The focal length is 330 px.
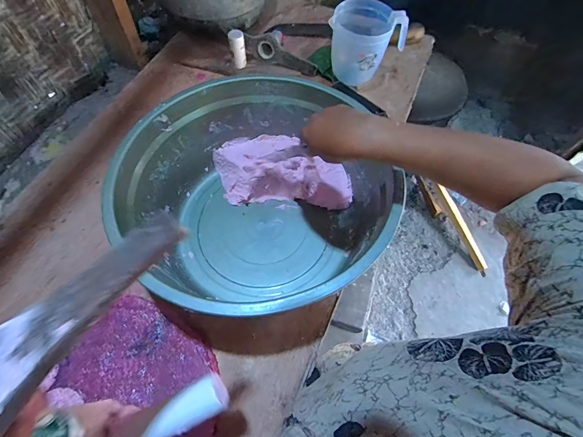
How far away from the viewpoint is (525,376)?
0.23m

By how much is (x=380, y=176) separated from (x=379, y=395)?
314 mm

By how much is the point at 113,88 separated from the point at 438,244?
1.50m

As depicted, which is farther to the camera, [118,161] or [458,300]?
[458,300]

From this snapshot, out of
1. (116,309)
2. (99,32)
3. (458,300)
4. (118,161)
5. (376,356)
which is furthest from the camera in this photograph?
(458,300)

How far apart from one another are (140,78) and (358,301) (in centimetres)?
111.4

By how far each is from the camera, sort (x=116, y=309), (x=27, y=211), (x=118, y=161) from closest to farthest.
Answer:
(x=118, y=161)
(x=116, y=309)
(x=27, y=211)

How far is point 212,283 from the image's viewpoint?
0.56 m

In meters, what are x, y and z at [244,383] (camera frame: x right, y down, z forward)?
(-0.070, 0.249, 0.496)

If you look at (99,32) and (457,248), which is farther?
(457,248)

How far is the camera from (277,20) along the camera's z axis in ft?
3.04

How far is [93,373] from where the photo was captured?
1.616 ft

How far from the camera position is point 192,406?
283 millimetres

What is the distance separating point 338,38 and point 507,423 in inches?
28.74

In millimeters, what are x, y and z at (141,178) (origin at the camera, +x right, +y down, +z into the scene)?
(-239, -64, 523)

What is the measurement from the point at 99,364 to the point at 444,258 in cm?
150.3

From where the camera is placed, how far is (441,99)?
1580 mm

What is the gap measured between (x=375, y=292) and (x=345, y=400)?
1.21m

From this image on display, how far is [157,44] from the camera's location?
39.19 inches

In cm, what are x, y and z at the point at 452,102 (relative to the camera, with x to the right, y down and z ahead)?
(77.9, -55.9, 158.4)

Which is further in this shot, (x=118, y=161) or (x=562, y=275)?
(x=118, y=161)

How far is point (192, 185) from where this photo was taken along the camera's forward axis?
0.65 m

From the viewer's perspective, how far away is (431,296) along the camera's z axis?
1506mm
